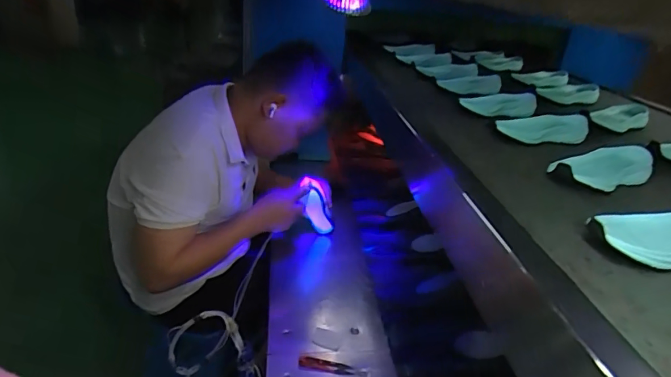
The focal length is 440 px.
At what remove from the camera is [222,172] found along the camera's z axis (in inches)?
37.40

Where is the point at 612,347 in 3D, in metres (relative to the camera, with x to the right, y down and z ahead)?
(0.217, 0.125, 0.347)

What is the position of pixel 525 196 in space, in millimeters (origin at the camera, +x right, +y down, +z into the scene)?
(249, 10, 580)

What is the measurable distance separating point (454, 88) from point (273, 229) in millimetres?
549

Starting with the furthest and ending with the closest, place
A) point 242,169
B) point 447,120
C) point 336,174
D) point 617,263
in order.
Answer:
point 336,174
point 242,169
point 447,120
point 617,263

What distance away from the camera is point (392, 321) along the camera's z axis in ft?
3.296

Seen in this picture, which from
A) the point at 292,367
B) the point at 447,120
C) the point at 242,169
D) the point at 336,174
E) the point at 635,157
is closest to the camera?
the point at 635,157

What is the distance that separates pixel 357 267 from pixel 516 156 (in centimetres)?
52.9

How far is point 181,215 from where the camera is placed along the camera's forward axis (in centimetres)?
83.8

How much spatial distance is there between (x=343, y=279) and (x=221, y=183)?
0.369m

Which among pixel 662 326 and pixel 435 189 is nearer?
pixel 662 326

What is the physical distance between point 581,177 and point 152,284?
83.1 cm

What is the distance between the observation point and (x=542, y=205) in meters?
0.553

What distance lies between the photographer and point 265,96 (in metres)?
0.932

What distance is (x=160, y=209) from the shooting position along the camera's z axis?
837mm

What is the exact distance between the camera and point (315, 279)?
1.056 metres

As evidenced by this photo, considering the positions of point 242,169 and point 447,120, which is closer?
point 447,120

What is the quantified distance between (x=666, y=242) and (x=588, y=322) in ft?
0.641

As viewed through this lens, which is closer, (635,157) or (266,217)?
(635,157)

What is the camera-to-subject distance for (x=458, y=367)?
0.862 metres

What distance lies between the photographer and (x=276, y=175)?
1300 millimetres

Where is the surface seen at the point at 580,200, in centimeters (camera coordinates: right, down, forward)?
(31.4, 1.5, 56.7)

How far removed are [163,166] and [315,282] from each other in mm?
431
